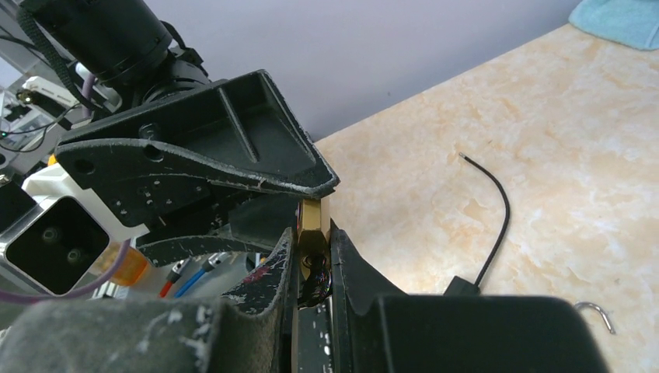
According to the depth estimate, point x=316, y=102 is 0.755 m from the camera.
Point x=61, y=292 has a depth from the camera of 0.176 m.
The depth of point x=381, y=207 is 0.567 m.
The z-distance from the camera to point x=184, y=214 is 0.193 m.
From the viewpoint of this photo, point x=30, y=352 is 0.030 m away.
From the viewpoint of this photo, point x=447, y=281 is 0.439 m away.
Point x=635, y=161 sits 0.426 m from the camera.
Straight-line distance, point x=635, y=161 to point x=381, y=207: 0.343 m.
